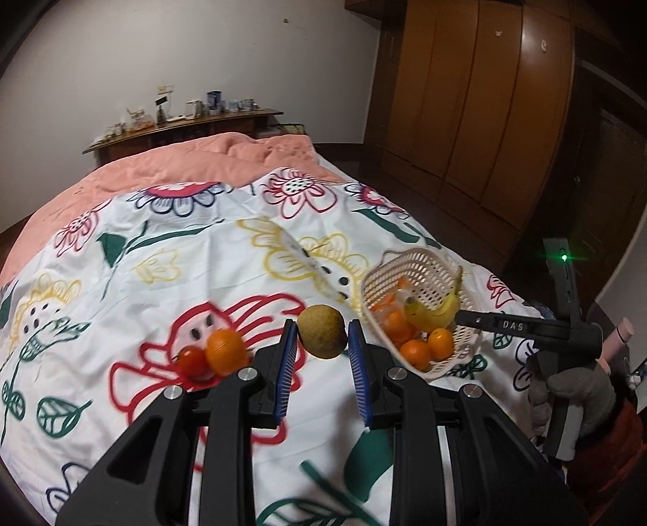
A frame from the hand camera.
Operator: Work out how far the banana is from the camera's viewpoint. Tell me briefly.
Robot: Around 30.0 cm.
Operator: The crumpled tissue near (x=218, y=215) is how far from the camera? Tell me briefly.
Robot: I can't tell, because I don't see any crumpled tissue.
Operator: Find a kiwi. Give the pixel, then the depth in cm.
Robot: (x=322, y=332), 11.7 cm
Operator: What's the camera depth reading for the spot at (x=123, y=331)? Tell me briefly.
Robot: Its depth is about 17.8 cm.
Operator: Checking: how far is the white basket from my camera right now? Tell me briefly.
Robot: Roughly 35.9 cm.
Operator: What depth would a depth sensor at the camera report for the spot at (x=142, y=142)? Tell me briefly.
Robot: It's about 158.4 cm away.
